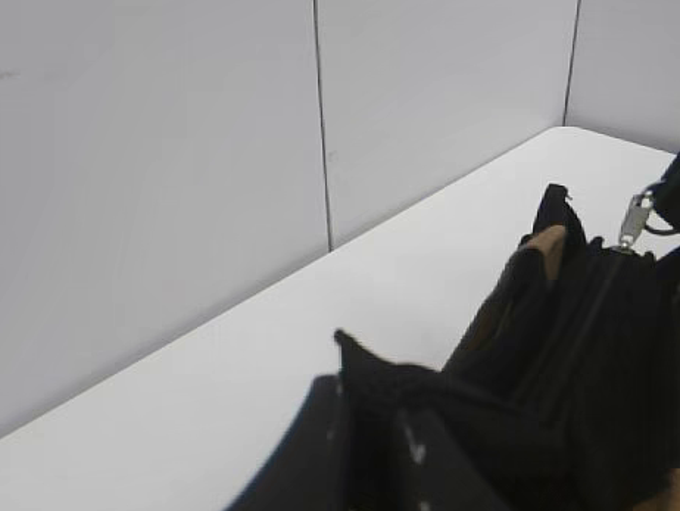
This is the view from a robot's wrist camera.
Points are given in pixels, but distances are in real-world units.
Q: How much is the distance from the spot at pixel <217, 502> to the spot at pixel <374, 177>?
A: 35 cm
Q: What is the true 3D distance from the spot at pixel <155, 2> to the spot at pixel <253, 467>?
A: 31 cm
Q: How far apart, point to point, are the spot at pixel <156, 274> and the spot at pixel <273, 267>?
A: 12 cm
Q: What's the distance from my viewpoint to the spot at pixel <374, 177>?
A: 69 cm
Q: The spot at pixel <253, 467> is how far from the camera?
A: 47 cm
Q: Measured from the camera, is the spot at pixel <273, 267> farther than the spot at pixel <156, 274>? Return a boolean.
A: true
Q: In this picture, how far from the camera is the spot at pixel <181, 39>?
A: 49 cm
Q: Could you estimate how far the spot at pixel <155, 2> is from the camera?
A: 47 cm
